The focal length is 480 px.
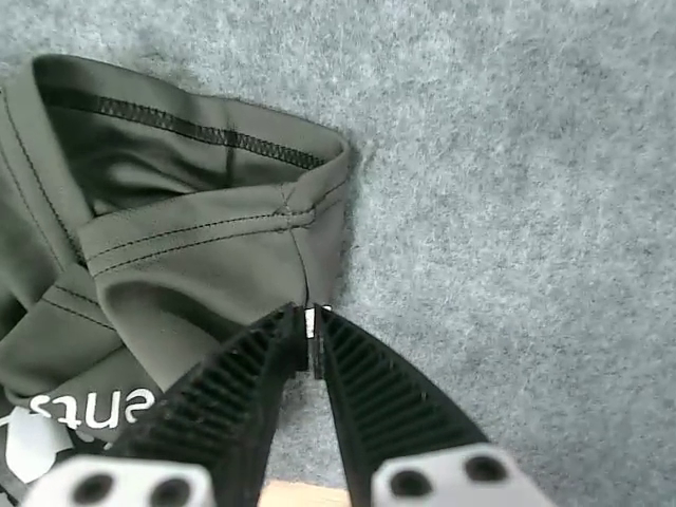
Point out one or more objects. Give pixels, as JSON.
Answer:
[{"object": "shirt", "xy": [202, 264]}]

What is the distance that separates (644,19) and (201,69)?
15.8 centimetres

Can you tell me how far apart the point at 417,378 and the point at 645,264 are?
15.6cm

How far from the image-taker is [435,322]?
22.3 cm

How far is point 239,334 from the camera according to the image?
116 mm

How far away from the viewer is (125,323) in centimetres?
16.8

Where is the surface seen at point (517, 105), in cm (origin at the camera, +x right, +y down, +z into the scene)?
(6.9, -5.3, 17.8)

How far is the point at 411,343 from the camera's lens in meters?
0.228

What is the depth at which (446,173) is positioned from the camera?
0.190 meters

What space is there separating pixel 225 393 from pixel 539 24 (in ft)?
0.519

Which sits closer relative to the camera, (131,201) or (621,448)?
(131,201)

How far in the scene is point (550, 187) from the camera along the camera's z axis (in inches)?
7.52

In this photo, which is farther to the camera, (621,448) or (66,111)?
(621,448)

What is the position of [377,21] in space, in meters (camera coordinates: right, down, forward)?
(0.016, -0.080, 0.169)

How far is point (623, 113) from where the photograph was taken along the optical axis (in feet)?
0.583

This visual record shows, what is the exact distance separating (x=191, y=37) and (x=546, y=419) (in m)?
0.237

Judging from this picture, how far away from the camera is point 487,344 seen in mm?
227
